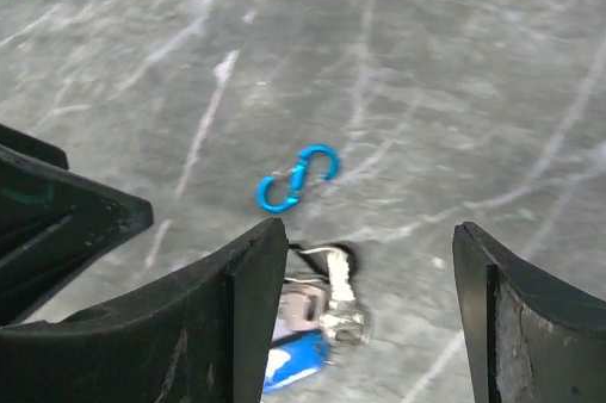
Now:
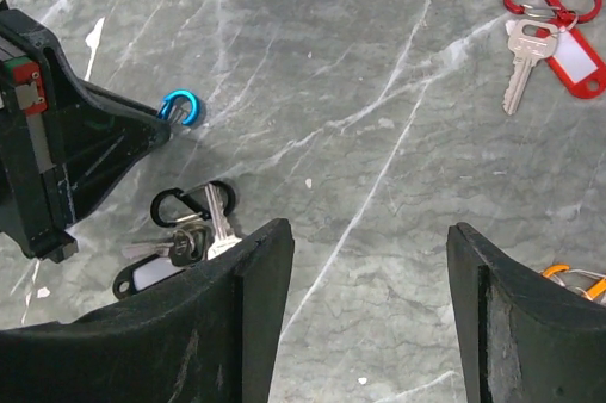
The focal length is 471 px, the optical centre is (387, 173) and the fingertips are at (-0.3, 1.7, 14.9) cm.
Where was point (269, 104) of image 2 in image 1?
[404, 172]
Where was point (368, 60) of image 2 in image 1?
[514, 145]
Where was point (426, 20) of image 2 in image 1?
[580, 115]
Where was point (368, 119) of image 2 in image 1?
[508, 207]
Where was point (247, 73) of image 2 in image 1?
[383, 135]
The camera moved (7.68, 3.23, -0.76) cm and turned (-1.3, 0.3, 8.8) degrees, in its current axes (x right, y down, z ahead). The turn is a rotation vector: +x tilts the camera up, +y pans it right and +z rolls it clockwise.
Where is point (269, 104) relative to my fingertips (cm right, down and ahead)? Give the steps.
In image 1: (404, 172)
Lens distortion: small
Without the rotation = (404, 172) rotated by (1.3, -0.3, -8.8) degrees = (400, 159)
Shift in x = 400 - 269 = 131 px
Pixels from centre = 400 - 387 = 13 px
Depth = (focal length * move right - pixels from centre * move ahead) / shift = (471 * 7.68 - 13 * (-0.76)) / 131 = (3617.28 - (-9.88)) / 131 = 3627.16 / 131 = 27.7 cm
Right of the camera = (x - centre x) * depth / focal length = (269 - 387) * 27.7 / 471 = -6.9 cm
Down from the camera = (y - centre y) * depth / focal length = (104 - 173) * 27.7 / 471 = -4.1 cm
From the fingertips = (right, down, depth) - fingertips = (-6.9, -4.1, 27.7) - (-0.3, 1.7, 14.9) = (-6.6, -5.8, 12.8) cm
Would the fingertips close on that exact spot? no
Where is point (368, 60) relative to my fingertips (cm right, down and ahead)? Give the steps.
In image 1: (514, 145)
Lens distortion: small
Without the rotation = (514, 145) rotated by (1.3, -0.3, -8.8) degrees = (505, 115)
Shift in x = 505 - 368 = 137 px
Pixels from centre = 505 - 387 = 118 px
Depth = (focal length * move right - pixels from centre * move ahead) / shift = (471 * 7.68 - 118 * (-0.76)) / 137 = (3617.28 - (-89.68)) / 137 = 3706.96 / 137 = 27.1 cm
Right of the camera = (x - centre x) * depth / focal length = (368 - 387) * 27.1 / 471 = -1.1 cm
Down from the camera = (y - centre y) * depth / focal length = (60 - 173) * 27.1 / 471 = -6.5 cm
From the fingertips = (right, down, depth) - fingertips = (-1.1, -6.5, 27.1) - (-0.3, 1.7, 14.9) = (-0.8, -8.2, 12.2) cm
Would the fingertips close on that exact spot? no
